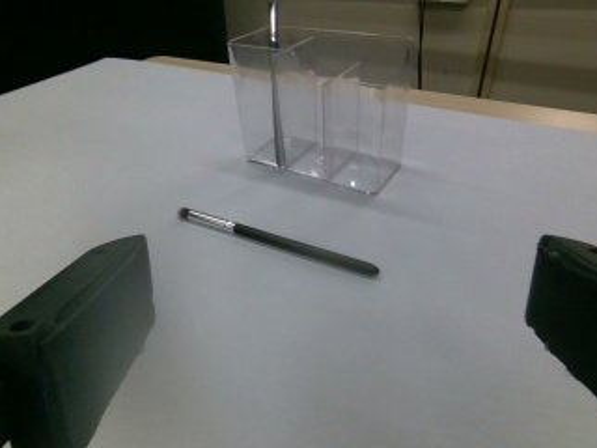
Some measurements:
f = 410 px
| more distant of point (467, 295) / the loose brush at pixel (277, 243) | loose brush at pixel (277, 243) |
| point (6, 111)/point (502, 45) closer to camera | point (6, 111) |
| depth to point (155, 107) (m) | 0.476 |
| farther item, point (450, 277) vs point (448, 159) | point (448, 159) |
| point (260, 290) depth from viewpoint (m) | 0.239 |
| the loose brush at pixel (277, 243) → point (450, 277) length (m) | 0.109 |
